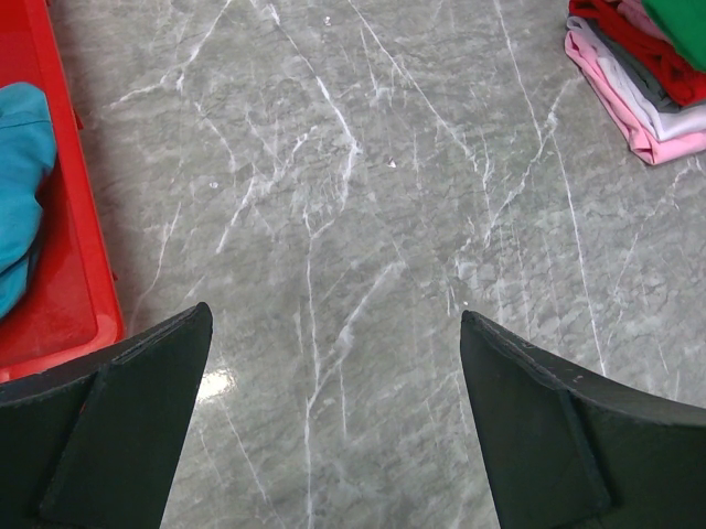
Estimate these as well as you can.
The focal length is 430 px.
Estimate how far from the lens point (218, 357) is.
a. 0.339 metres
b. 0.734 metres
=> a.
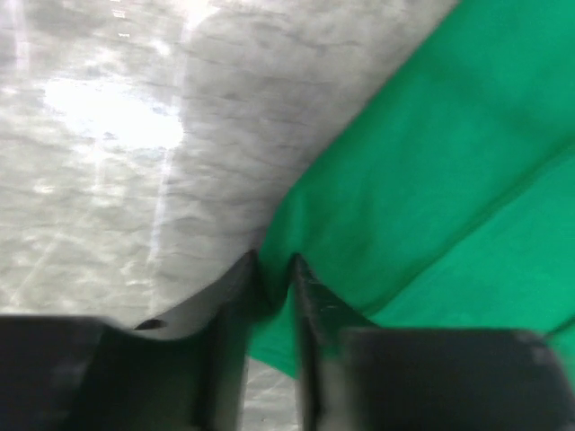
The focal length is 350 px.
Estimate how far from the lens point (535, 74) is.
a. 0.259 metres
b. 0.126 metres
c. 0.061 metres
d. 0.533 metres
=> b.
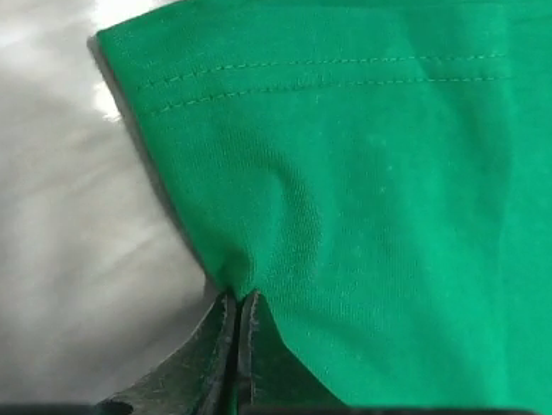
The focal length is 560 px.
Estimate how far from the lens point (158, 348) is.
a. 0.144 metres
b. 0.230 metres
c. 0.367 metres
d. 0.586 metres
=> a.
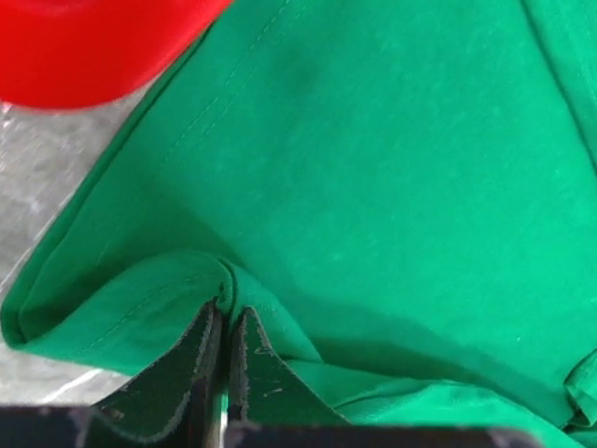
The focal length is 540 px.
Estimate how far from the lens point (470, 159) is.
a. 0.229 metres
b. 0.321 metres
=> a.
